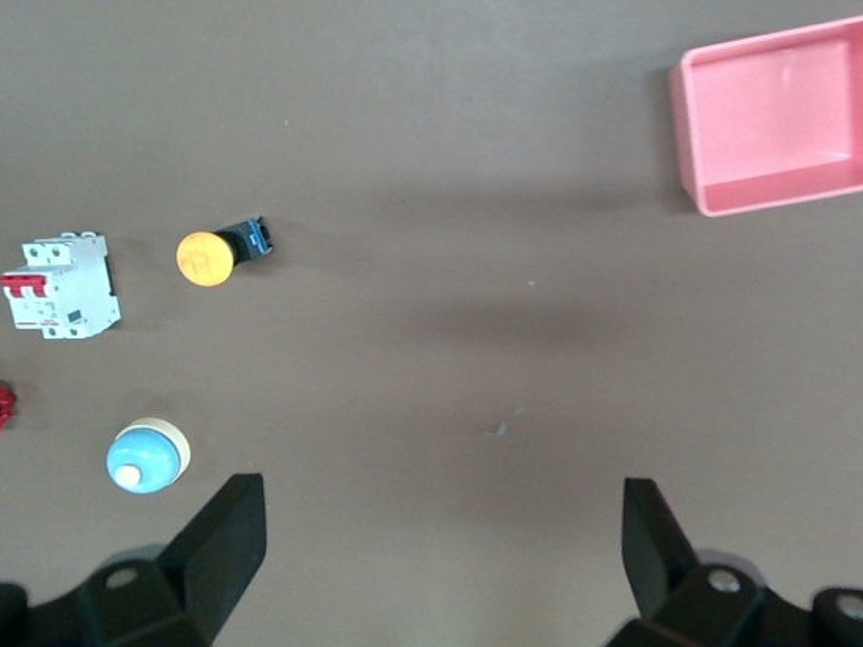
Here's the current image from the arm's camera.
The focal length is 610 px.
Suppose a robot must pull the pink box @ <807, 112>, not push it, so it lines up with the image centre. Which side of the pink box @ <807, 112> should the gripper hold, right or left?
left
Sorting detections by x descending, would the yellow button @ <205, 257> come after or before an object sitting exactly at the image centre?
after
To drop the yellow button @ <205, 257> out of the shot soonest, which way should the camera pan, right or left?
right
